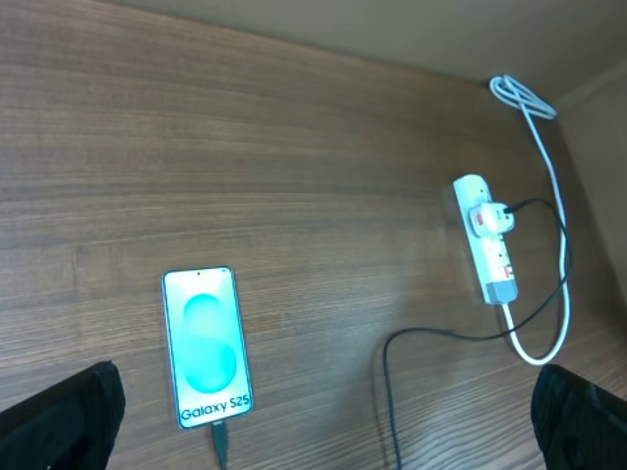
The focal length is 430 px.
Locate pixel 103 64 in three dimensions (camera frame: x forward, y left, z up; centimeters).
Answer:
(45.7, 22.1, 18.1)

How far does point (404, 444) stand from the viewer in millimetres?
487

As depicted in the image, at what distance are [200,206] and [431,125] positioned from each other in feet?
1.388

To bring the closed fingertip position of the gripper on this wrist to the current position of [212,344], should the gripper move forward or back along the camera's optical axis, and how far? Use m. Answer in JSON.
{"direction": "forward", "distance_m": 0.319}

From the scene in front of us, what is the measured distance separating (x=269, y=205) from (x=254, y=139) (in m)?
0.087

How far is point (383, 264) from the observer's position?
55.4 centimetres

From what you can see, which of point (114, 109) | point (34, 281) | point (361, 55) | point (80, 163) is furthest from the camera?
point (361, 55)

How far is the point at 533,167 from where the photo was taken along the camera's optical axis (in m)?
0.812

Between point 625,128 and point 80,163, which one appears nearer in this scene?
point 80,163

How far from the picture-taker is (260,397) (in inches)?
16.78

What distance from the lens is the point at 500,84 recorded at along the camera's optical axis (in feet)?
2.674

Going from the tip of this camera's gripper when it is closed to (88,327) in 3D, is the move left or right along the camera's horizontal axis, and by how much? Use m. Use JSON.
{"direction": "left", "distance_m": 0.199}

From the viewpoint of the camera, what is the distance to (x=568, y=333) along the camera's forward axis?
705mm

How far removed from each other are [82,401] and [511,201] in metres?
0.774

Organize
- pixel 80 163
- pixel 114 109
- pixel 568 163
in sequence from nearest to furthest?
pixel 80 163
pixel 114 109
pixel 568 163

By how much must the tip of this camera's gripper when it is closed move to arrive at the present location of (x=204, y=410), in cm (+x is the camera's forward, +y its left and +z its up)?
(29.7, 10.4, -12.8)

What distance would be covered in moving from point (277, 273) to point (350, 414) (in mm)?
177

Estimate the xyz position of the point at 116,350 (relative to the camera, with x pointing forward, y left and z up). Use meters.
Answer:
(0.380, 0.173, -0.102)

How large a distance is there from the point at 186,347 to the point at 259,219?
0.526ft

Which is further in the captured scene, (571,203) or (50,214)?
(571,203)

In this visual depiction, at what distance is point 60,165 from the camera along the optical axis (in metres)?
0.406

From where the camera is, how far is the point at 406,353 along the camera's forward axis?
0.529 m

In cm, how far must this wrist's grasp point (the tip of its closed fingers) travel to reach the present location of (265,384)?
36.1

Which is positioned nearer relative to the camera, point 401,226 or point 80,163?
point 80,163

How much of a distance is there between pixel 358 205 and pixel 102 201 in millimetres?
303

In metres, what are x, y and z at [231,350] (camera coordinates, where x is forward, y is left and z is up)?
(0.421, 0.080, -0.114)

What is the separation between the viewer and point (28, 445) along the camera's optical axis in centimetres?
6.8
